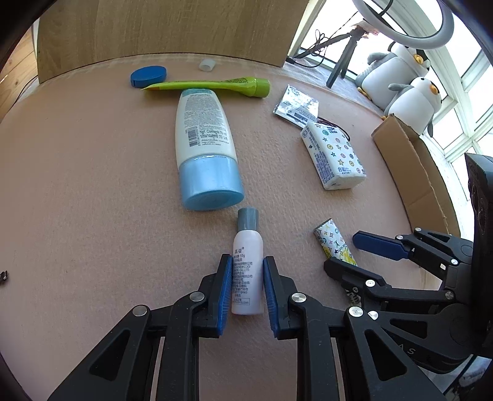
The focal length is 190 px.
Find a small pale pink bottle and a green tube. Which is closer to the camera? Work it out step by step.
Small pale pink bottle: pixel (248, 247), depth ~ 11.8 cm
Green tube: pixel (216, 85), depth ~ 17.8 cm
Comparison: 11.8 < 17.8
Closer to the camera: small pale pink bottle
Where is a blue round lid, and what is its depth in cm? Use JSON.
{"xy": [148, 76], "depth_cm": 17.1}
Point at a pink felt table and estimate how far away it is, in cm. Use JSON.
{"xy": [92, 185], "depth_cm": 11.8}
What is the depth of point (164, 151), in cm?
14.9
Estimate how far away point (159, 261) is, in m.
0.115
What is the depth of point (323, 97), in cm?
28.5
